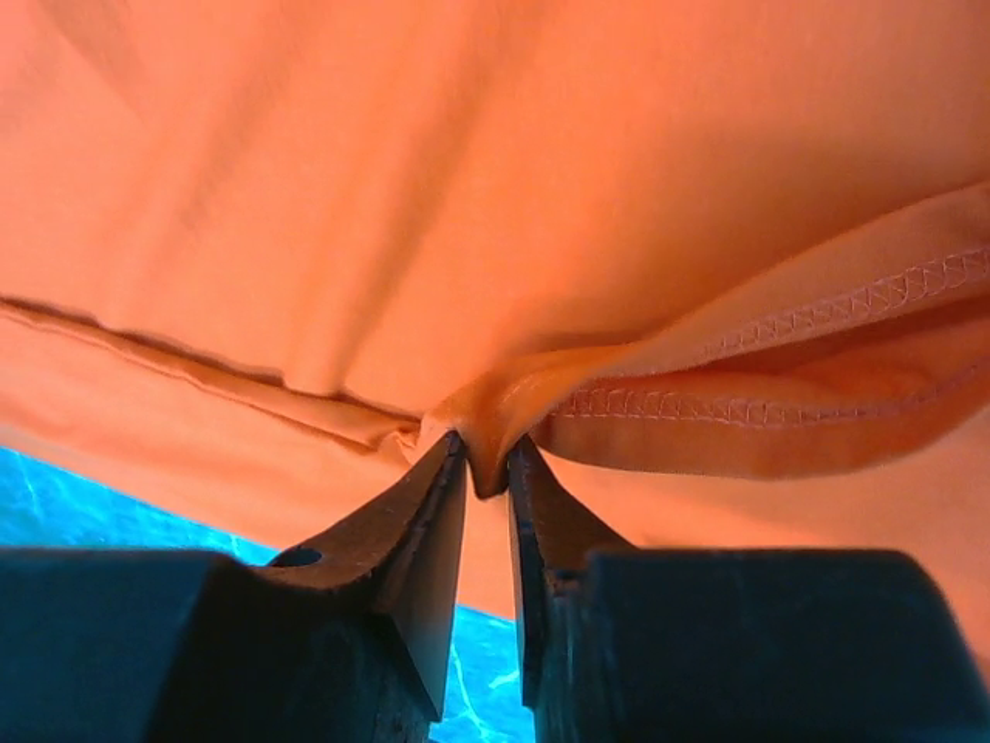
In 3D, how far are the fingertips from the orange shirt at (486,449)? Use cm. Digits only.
0.6
